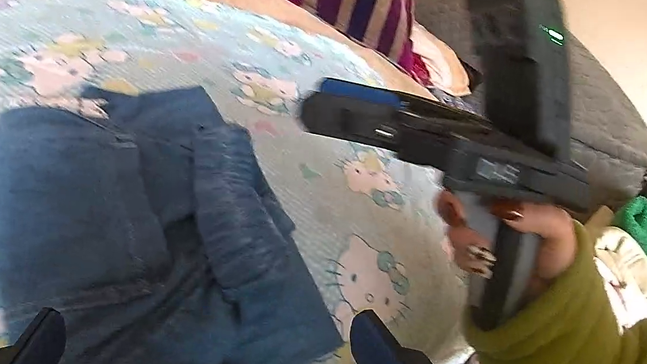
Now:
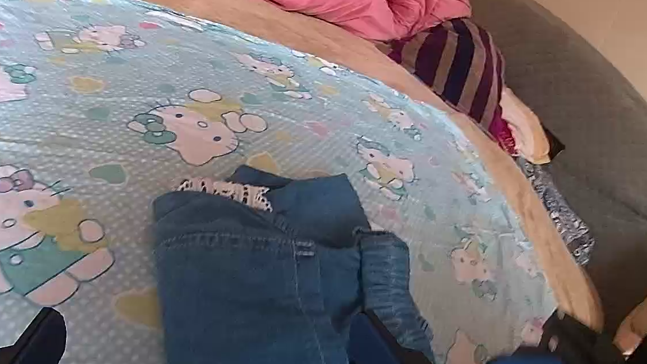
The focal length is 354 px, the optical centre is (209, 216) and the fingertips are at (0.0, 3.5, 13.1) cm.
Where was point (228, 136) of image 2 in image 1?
[86, 69]
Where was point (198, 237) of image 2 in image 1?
[17, 143]
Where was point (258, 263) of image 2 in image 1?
[71, 157]
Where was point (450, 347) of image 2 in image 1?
[343, 250]
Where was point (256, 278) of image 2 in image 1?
[69, 170]
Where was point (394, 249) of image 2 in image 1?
[230, 134]
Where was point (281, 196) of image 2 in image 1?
[122, 107]
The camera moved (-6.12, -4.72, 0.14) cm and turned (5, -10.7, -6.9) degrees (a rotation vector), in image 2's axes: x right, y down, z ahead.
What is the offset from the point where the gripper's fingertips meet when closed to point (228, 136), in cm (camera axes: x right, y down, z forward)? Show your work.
Same point in image 1: (86, 69)
Lens distortion: too large to triangulate
Estimated depth ≈ 32.8 cm
Right of the camera ≈ 1.9 cm
Down from the camera ≈ -7.5 cm
Offset = (right, down, depth) - fingertips = (1.9, -7.5, 32.8) - (0.0, 3.5, 13.1) = (1.9, -11.0, 19.7) cm
Between the fingers? no
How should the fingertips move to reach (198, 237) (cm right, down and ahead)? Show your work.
Same point in image 1: (17, 143)
Lens distortion: too large to triangulate
Estimated depth ≈ 19.3 cm
Right of the camera = (x - centre x) * depth / focal length = (198 - 209) * 19.3 / 354 = -0.6 cm
Down from the camera = (y - centre y) * depth / focal length = (237 - 216) * 19.3 / 354 = 1.1 cm
Offset = (right, down, depth) - fingertips = (-0.6, 1.1, 19.3) - (0.0, 3.5, 13.1) = (-0.6, -2.4, 6.2) cm
Between the fingers? no
